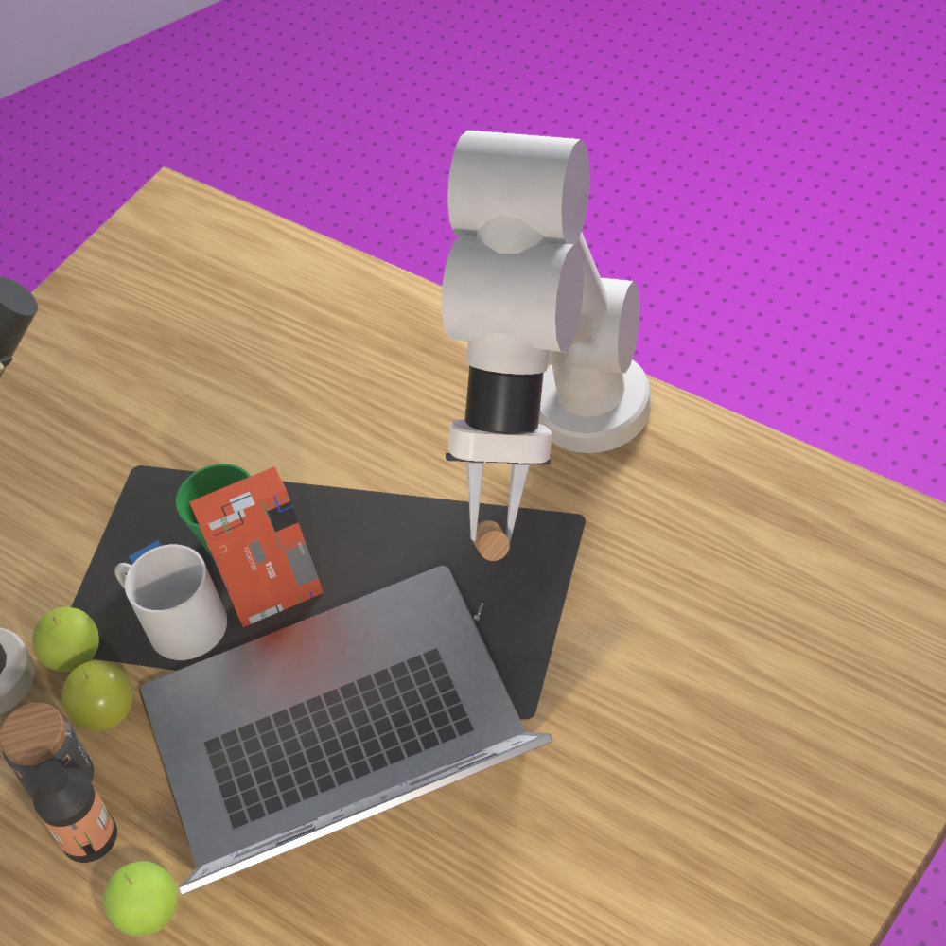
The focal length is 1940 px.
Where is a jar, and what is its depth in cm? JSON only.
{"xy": [41, 743], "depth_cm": 194.7}
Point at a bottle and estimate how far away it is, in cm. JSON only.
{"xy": [74, 812], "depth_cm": 190.3}
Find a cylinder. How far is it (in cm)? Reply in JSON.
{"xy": [491, 541], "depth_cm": 187.0}
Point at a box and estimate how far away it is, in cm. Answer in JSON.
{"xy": [257, 546], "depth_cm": 203.8}
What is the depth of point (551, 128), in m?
3.907
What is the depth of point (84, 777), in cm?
192.4
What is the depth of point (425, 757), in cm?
197.6
